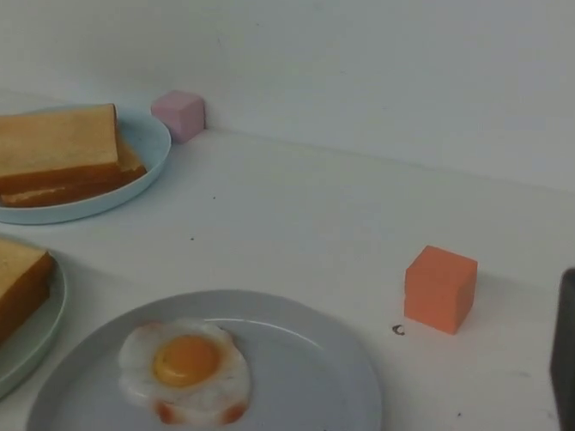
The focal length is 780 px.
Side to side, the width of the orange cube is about 4.6cm.
